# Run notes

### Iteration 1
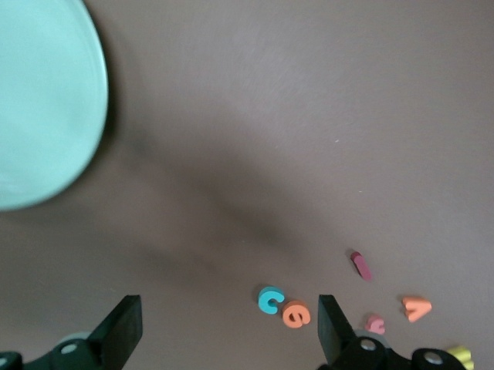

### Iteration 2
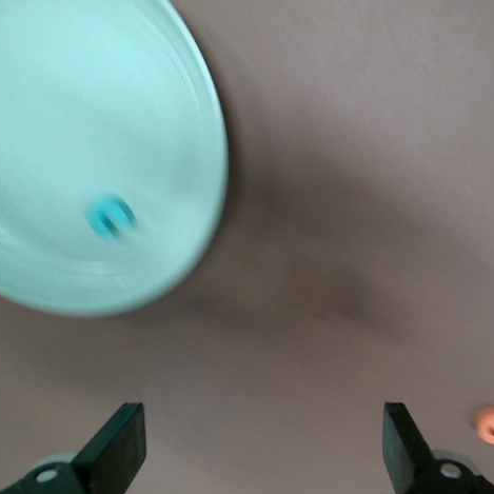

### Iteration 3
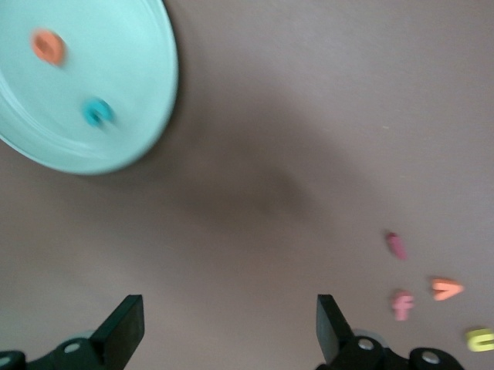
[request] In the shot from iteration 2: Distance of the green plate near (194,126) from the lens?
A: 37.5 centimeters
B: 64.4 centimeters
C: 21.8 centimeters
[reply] C
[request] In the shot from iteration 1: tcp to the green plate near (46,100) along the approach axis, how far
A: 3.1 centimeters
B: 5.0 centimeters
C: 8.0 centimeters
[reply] C
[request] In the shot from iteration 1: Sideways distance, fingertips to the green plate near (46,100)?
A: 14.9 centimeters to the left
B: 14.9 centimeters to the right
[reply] A
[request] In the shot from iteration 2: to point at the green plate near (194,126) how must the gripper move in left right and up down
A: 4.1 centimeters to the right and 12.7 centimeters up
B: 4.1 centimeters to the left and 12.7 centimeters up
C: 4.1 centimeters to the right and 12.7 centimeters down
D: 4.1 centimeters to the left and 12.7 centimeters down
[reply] B
